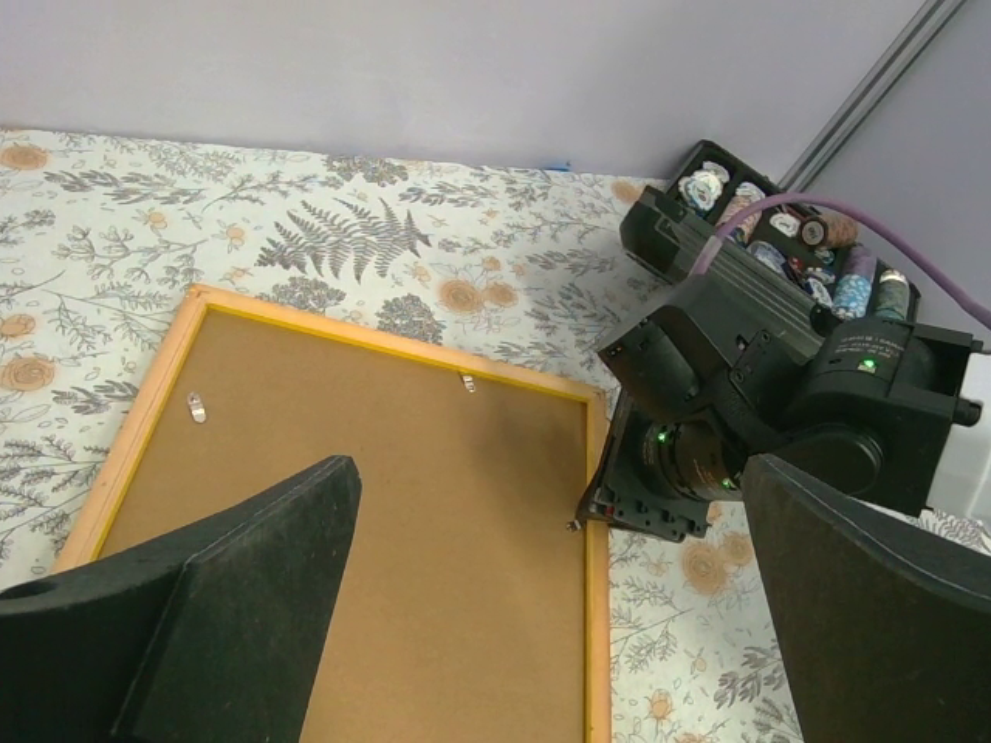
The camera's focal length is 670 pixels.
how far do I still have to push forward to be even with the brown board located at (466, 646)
It's 6 cm.
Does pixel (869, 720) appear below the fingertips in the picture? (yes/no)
Yes.
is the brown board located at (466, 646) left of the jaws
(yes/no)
Yes
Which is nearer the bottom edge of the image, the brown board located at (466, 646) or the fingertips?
The brown board located at (466, 646) is nearer the bottom of the image than the fingertips.
